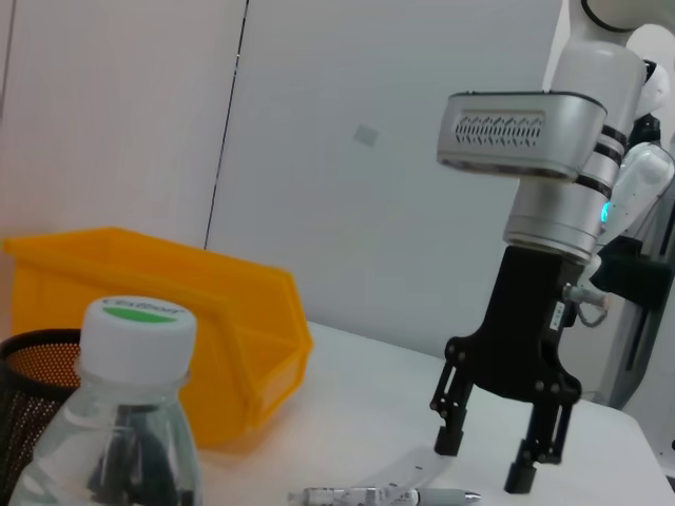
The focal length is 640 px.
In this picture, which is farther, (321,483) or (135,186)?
(135,186)

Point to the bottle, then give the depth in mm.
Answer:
(132,431), 188 mm

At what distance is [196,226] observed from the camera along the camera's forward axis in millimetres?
892

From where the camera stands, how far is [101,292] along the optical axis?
0.467m

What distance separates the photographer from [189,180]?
845mm

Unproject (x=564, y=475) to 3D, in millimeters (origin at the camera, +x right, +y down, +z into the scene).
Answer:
(204, 192, 565)

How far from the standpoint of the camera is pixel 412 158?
0.852 meters

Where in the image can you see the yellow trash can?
(200,316)

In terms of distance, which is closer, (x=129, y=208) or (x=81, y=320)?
(x=81, y=320)

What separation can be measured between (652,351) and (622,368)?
0.361 ft

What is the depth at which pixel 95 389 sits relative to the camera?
0.605 ft

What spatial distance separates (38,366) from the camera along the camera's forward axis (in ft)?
1.188

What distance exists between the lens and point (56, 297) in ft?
1.567

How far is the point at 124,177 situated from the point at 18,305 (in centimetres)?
24.6

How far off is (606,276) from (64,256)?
178.0 cm

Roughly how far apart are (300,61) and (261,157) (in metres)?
0.140

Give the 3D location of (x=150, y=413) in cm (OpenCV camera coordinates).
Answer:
(-5.3, 4.7, 19.0)

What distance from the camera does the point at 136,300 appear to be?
0.201 meters

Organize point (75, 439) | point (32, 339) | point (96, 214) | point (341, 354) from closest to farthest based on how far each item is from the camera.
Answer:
point (75, 439), point (32, 339), point (96, 214), point (341, 354)
